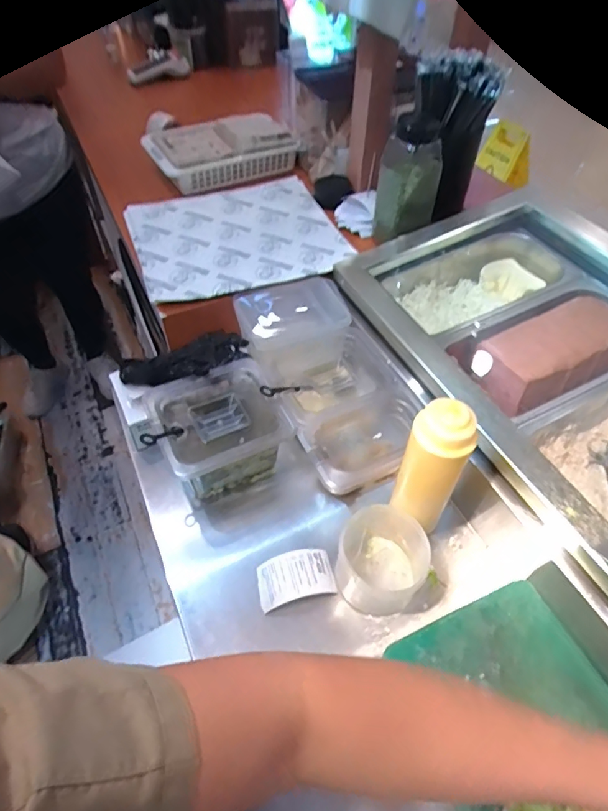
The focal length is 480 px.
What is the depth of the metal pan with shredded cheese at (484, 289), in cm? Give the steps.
Opposite edges: (408, 316), (554, 253)
Real size ≈ 26.9 cm
Size in pixels = √((554 - 408)² + (316 - 253)²) = 159 px
Depth = focal length · real size / size in pixels = 480 · 26.9 / 159 = 81.2 cm
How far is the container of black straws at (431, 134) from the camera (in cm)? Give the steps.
Opposite edges: (459, 48), (396, 237)
Real size ≈ 34.2 cm
Size in pixels = √((459 - 396)² + (237 - 48)²) = 199 px
Depth = focal length · real size / size in pixels = 480 · 34.2 / 199 = 82.5 cm
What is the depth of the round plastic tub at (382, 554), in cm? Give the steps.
Opposite edges: (382, 504), (382, 616)
Real size ≈ 13.7 cm
Size in pixels = 616 - 504 = 112 px
Depth = focal length · real size / size in pixels = 480 · 13.7 / 112 = 58.7 cm
